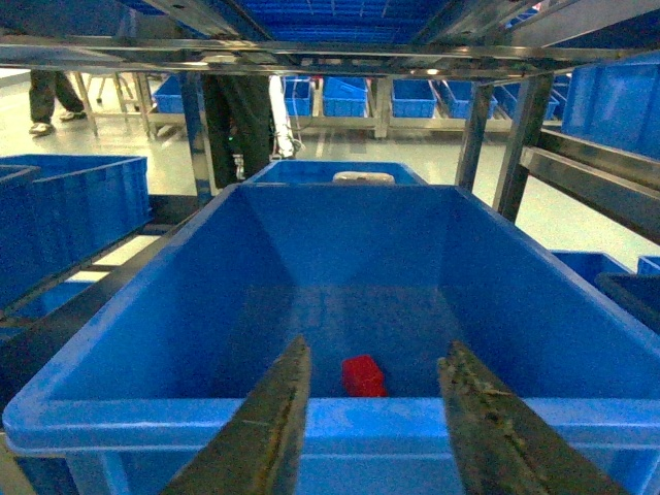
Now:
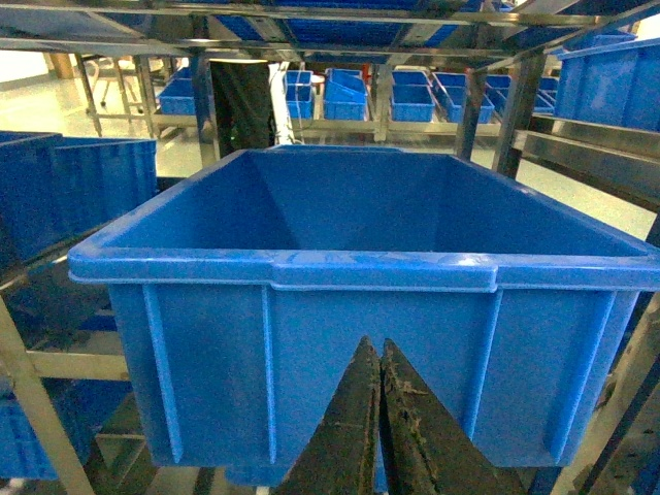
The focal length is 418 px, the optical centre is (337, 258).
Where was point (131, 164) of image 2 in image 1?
[120, 186]
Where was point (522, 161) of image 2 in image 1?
[529, 177]
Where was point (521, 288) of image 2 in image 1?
hidden
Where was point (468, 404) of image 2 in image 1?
out of view
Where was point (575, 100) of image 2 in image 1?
[587, 110]
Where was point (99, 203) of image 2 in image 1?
[86, 233]
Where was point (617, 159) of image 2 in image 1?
[635, 193]
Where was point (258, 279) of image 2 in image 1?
hidden
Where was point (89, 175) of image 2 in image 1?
[74, 206]
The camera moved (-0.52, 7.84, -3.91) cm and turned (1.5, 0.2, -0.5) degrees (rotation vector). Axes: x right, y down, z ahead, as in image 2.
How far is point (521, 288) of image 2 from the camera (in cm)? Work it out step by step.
Same point in image 1: hidden, so can't triangulate
Depth by eye ≈ 23.9 cm
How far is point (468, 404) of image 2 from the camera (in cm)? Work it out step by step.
Same point in image 1: out of view, so can't triangulate
Depth by eye ≈ 27.6 cm
